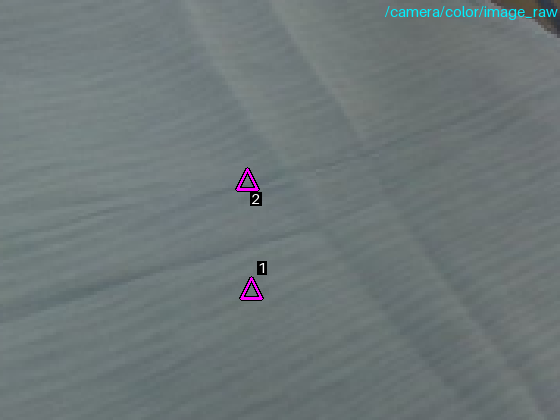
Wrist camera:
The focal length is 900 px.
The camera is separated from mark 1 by 32cm.
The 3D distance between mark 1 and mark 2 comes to 5cm.
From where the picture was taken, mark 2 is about 35cm away.
